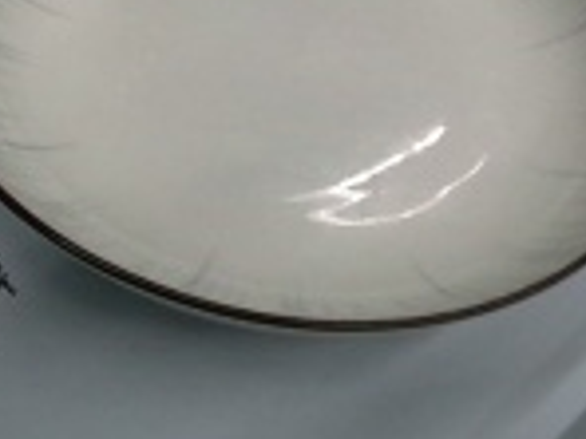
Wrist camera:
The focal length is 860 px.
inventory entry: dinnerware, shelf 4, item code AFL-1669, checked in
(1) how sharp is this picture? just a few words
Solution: rather soft and blurry
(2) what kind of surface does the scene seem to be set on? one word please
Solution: tabletop
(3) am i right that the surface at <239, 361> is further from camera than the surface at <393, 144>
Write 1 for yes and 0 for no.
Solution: 0
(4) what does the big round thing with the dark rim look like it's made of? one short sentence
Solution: it looks like glazed ceramic or porcelain.
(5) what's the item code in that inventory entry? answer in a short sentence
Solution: the item code is AFL-1669.
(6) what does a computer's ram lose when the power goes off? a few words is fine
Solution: the data stored in it
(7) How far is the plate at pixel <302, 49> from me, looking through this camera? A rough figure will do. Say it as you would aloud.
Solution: Twenty-four centimetres.
